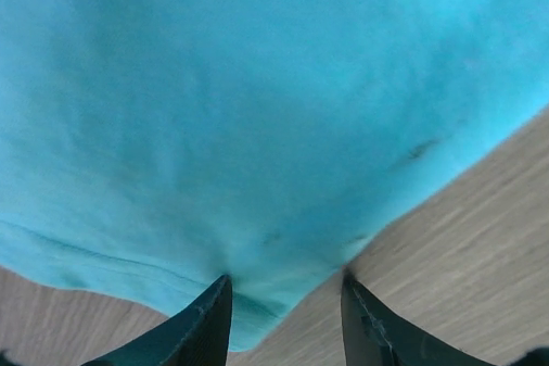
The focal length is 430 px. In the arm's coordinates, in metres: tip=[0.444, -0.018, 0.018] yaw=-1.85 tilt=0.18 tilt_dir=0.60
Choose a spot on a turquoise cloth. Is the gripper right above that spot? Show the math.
Turquoise cloth: pixel (166, 129)
Going straight down, the gripper lands at: (289, 284)
Gap right in the picture ≈ -0.031 m
Gap up in the picture ≈ 0.060 m
Picture right, in the arm's axes = (cos(yaw), sin(yaw)) = (cos(-1.85), sin(-1.85)) = (-0.276, -0.961)
Picture up, in the arm's axes = (-sin(yaw), cos(yaw)) = (0.961, -0.276)
Move = gap right × picture right + gap up × picture up = -0.031 × (-0.276, -0.961) + 0.060 × (0.961, -0.276) = (0.066, 0.013) m
Goal = tip + move = (0.444, -0.018) + (0.066, 0.013) = (0.510, -0.005) m
Length of the move = √(0.066² + 0.013²) = 0.067 m
Lined up (within 0.02 m)? 0.067 ≥ 0.02, so no
